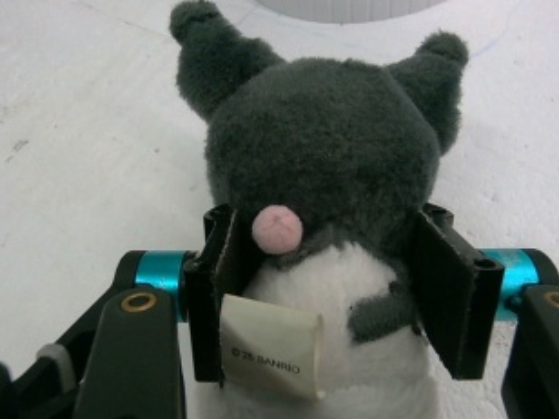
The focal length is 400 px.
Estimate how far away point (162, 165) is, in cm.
18.5
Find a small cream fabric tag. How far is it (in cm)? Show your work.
Location: (273, 347)
Opposite edges: (219, 336), (319, 358)
Apparent size = sqrt((319 - 219)^2 + (358 - 336)^2) = 102 px
Physical size ≈ 1.9 cm
Distance from the camera = focal length * physical size / apparent size = 400 * 1.9 / 102 = 7.5 cm
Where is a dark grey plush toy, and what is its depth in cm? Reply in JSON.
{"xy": [325, 155], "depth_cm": 7.1}
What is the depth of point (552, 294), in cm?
6.9
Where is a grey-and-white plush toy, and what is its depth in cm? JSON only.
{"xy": [325, 182], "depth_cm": 7.2}
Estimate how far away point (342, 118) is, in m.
0.073
